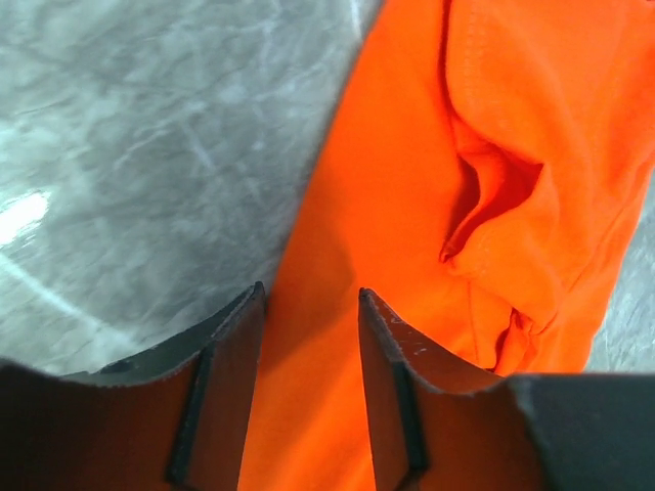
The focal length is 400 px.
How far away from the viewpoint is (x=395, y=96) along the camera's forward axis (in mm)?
158

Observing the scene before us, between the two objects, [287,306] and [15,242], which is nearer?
[15,242]

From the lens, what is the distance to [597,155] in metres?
0.21

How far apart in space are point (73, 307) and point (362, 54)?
0.440 ft

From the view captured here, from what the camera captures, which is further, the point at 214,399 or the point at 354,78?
the point at 354,78

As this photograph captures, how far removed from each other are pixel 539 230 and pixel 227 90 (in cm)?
15.1

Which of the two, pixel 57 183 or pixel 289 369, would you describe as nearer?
pixel 57 183

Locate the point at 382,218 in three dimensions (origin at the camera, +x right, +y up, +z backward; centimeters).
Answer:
(2.3, 1.2, -16.6)

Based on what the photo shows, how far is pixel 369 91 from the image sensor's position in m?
0.15

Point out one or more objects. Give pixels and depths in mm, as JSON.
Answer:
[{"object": "cloth", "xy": [409, 235], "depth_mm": 174}]

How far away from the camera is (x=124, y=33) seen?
118 mm

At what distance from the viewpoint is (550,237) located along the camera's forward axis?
7.92 inches

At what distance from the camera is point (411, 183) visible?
17.0 centimetres

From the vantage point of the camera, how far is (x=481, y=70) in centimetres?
16.0

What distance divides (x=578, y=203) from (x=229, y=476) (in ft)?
0.66

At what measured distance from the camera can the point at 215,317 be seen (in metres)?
0.11

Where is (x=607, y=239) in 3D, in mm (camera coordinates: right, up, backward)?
(163, 5, -229)

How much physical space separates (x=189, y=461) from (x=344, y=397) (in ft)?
0.35
